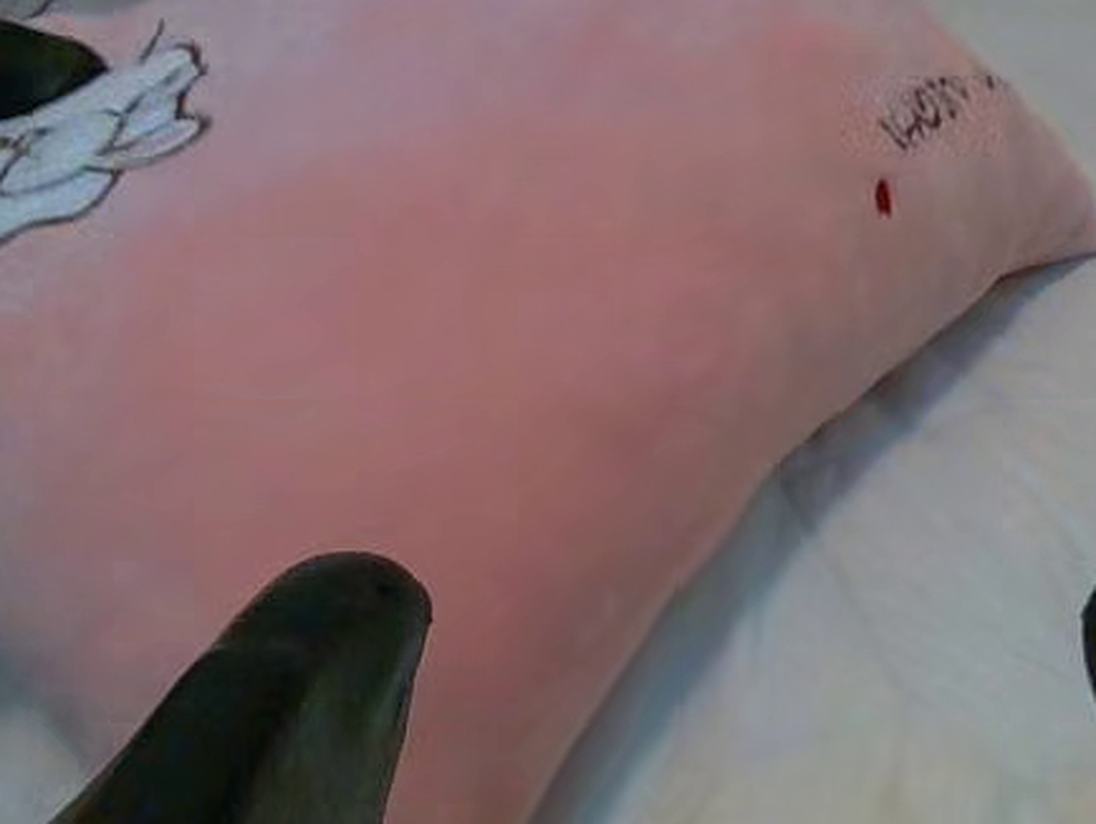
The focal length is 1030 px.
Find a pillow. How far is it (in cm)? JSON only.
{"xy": [458, 243], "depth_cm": 24.0}
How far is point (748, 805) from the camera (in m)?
0.24
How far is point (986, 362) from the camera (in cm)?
36.0
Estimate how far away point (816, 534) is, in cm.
30.5
